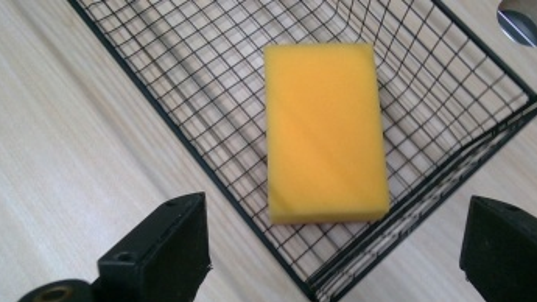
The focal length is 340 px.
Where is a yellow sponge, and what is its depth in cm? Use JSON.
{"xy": [326, 131], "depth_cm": 20.0}
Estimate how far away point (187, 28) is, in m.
0.250
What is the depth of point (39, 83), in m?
0.232
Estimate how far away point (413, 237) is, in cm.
22.3
